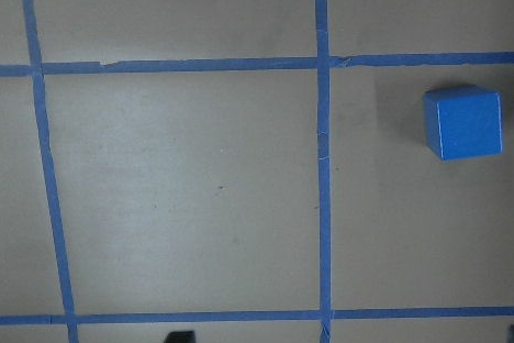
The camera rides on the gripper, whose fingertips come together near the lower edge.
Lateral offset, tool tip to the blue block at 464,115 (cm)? Right: 10.5 centimeters.
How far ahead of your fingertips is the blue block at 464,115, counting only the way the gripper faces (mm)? Approx. 244 millimeters.
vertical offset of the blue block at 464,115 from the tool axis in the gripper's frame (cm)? Up: 6.4 centimeters.
